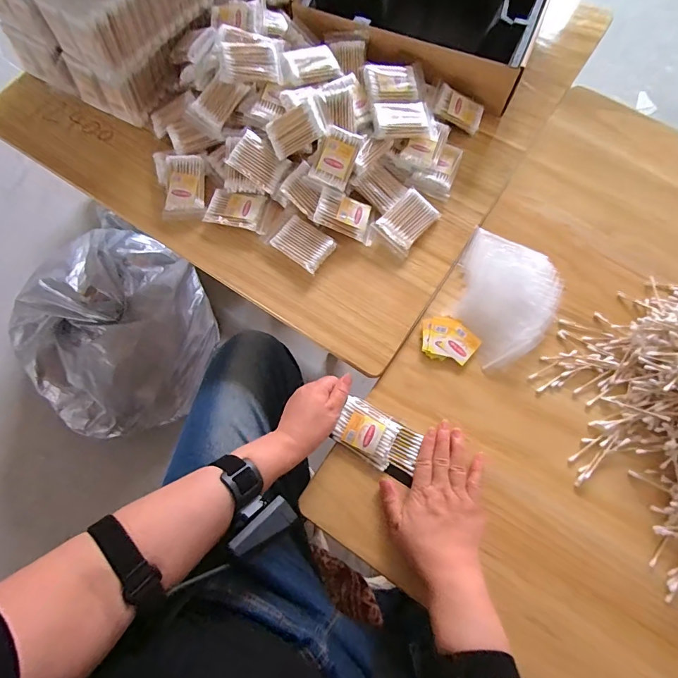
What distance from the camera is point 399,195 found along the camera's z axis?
0.57 m

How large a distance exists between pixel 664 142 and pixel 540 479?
1.869 feet

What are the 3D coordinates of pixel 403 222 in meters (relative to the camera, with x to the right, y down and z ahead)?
(0.090, -0.163, 0.560)

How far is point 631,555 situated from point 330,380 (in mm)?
403

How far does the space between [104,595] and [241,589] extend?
134mm

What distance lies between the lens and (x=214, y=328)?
3.433 feet

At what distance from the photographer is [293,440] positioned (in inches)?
17.36

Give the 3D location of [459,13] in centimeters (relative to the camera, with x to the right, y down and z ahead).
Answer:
(20.0, -53.8, 66.1)

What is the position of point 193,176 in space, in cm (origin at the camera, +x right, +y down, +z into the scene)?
(-21.2, -23.7, 58.2)

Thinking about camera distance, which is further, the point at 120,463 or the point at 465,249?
the point at 120,463

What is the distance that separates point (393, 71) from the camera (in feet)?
1.88

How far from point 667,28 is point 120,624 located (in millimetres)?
2178

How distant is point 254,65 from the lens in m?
0.57

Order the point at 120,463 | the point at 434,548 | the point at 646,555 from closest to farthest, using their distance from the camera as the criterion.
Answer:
the point at 434,548 < the point at 646,555 < the point at 120,463

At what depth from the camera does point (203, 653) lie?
32.7 centimetres

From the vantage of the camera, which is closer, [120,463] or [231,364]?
[231,364]

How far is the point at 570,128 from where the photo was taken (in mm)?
616

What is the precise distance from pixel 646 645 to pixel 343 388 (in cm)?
44.4

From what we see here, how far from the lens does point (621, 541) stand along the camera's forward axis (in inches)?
18.30

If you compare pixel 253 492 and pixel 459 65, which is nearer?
pixel 253 492

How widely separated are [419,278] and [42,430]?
1099 millimetres

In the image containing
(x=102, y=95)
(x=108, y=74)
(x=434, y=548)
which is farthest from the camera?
(x=102, y=95)

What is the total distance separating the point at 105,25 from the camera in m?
0.52
